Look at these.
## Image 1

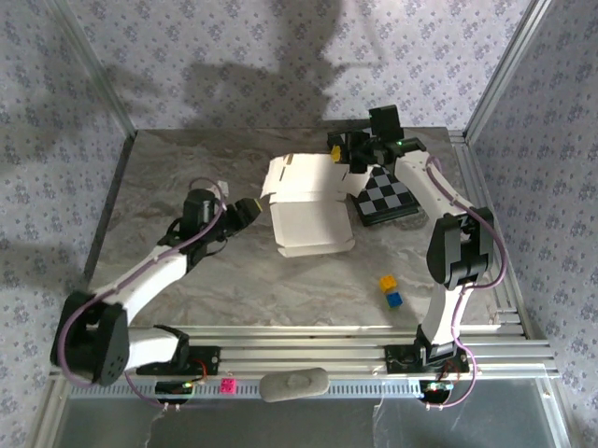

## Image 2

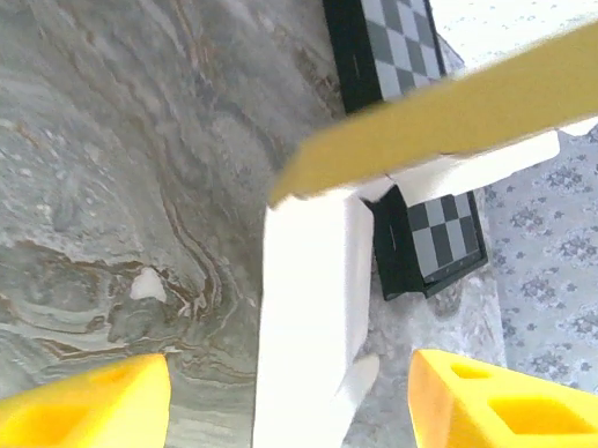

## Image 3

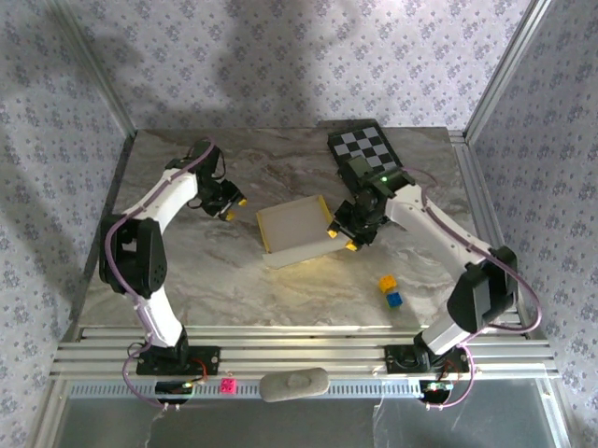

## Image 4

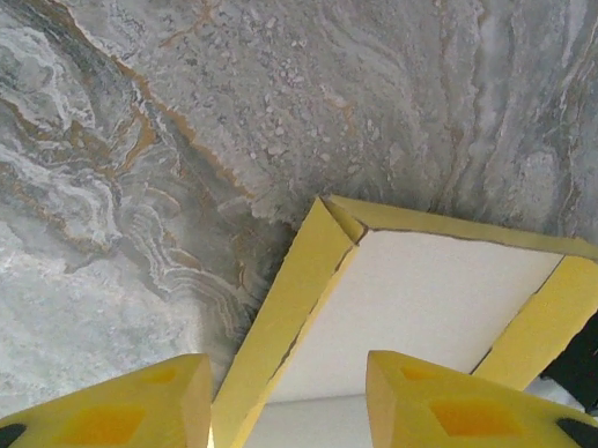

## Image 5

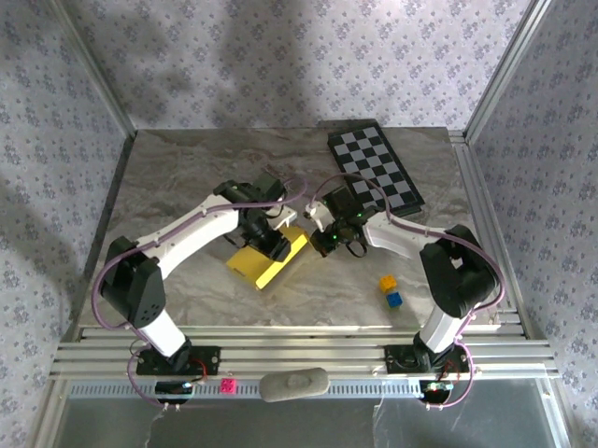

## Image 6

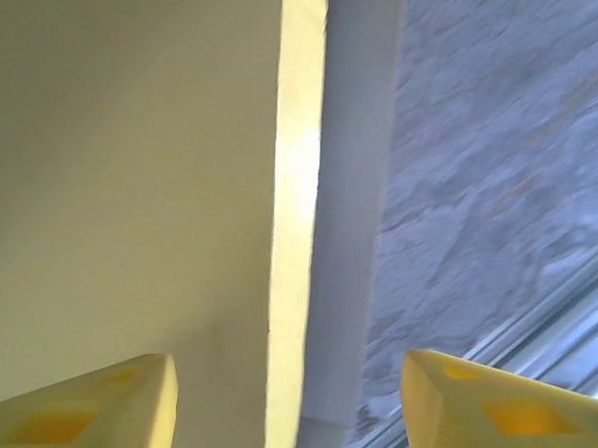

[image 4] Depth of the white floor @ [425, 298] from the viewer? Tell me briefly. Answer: About 10 in.
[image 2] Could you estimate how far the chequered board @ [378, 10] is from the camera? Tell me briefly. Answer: It's roughly 17 in from the lens.
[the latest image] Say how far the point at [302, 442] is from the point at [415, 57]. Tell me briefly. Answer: 8 in or so.
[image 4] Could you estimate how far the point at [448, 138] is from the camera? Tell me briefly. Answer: Roughly 8 in from the viewpoint.
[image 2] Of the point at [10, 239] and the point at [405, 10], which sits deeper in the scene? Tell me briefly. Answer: The point at [405, 10] is further away.
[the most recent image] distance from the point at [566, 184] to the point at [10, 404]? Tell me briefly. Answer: About 10 in, straight-line.
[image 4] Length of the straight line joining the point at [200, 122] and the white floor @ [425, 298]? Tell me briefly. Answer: Roughly 6 in in a straight line.
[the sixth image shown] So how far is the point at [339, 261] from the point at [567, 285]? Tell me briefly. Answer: The distance is about 6 in.
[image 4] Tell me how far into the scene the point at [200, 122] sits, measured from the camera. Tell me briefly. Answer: I'd estimate 6 in.
